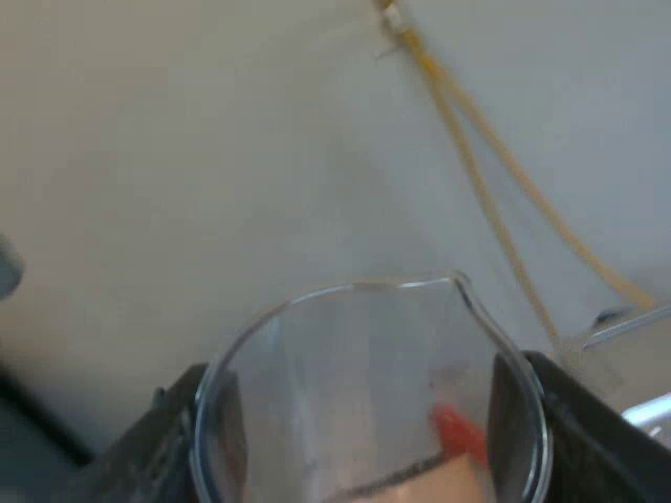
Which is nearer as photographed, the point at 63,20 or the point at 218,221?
the point at 63,20

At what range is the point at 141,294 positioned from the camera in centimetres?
116.0

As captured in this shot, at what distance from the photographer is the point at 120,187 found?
1.04 m

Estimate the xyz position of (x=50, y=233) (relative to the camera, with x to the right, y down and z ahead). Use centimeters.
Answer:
(-48.5, -5.7, 106.2)

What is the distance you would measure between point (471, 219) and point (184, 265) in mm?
534

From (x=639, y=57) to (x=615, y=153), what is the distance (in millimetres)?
169

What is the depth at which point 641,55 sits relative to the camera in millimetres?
1106

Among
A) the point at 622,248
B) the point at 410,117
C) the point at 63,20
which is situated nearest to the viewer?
the point at 63,20

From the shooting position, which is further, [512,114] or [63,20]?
[512,114]

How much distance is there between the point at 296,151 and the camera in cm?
107.2

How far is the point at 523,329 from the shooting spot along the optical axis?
4.387 ft

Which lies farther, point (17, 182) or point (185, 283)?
point (185, 283)

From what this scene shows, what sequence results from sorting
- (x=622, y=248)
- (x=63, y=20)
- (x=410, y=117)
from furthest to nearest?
(x=622, y=248), (x=410, y=117), (x=63, y=20)

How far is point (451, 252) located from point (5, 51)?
2.624 feet

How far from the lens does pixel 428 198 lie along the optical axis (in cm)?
115.5

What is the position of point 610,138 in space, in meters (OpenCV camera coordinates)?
(0.482, -0.233, 1.159)

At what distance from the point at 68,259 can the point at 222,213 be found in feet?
0.89

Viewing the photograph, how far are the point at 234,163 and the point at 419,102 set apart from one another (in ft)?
1.07

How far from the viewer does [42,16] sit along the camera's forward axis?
35.04 inches

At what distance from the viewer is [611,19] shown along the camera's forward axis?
42.02 inches

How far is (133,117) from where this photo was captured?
0.99m

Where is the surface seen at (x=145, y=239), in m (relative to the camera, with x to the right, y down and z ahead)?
(-0.343, -0.049, 1.102)

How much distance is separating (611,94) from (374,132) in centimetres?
42.7
